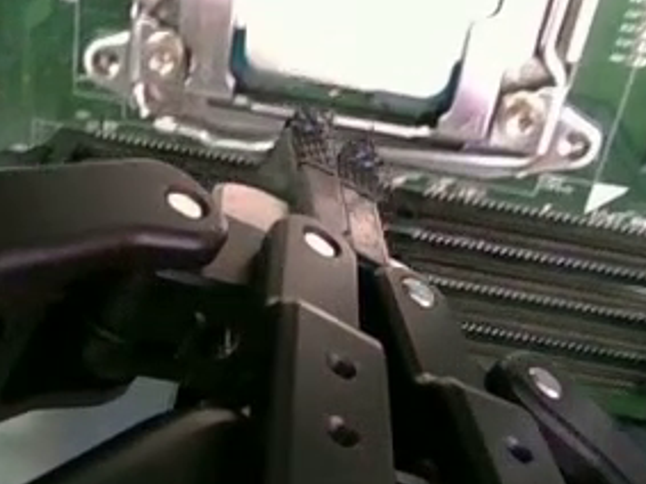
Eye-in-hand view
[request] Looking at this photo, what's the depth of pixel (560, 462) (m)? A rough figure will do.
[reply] Looks like 0.11 meters.
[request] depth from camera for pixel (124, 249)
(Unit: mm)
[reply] Somewhere near 99 millimeters.
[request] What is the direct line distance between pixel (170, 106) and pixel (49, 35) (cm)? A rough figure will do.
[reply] They're about 3 centimeters apart.
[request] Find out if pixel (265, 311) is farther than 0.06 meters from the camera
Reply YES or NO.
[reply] YES.
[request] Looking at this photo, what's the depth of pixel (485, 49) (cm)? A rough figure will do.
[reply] 17 centimeters from the camera.
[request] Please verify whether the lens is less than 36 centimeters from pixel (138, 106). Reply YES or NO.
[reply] YES.
